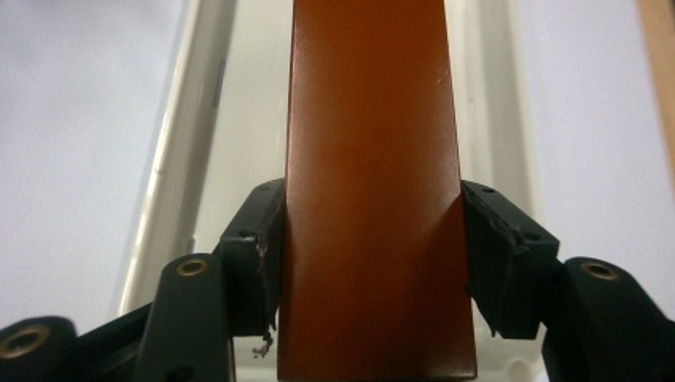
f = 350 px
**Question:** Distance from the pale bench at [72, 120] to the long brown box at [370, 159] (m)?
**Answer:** roughly 0.196 metres

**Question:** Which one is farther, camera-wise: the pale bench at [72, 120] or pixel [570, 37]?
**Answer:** Pixel [570, 37] is farther.

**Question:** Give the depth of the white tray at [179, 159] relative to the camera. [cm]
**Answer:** I'd estimate 18.1 centimetres.

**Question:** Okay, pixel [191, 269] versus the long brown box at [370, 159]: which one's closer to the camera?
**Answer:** It looks like pixel [191, 269] is nearer.

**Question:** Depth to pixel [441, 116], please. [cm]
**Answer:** The depth is 8.9 centimetres.

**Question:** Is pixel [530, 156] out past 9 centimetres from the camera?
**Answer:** Yes.

